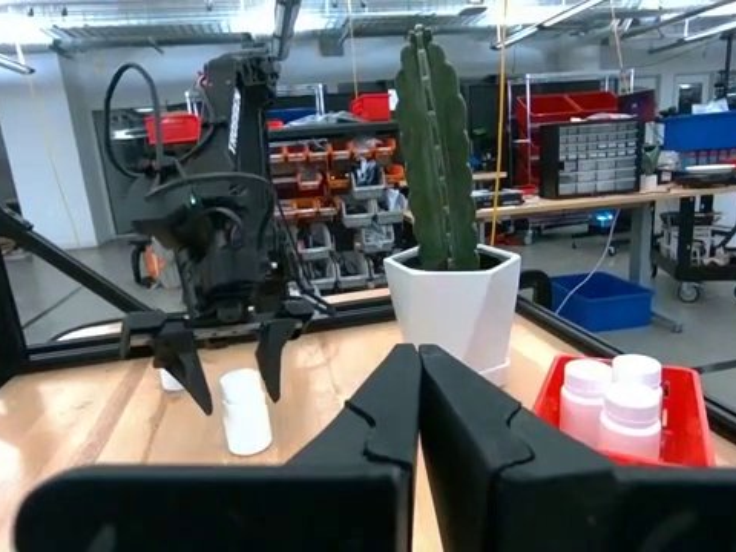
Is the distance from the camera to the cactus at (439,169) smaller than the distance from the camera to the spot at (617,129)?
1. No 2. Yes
2. Yes
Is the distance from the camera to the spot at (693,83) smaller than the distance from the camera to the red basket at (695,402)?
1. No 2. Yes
1. No
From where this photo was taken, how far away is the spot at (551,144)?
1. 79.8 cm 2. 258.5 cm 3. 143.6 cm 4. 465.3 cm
2. 258.5 cm
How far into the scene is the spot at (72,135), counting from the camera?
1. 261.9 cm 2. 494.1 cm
2. 494.1 cm
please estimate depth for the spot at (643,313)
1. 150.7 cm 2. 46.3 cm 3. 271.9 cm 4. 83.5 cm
3. 271.9 cm
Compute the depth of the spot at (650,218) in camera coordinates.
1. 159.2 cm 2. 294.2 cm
2. 294.2 cm
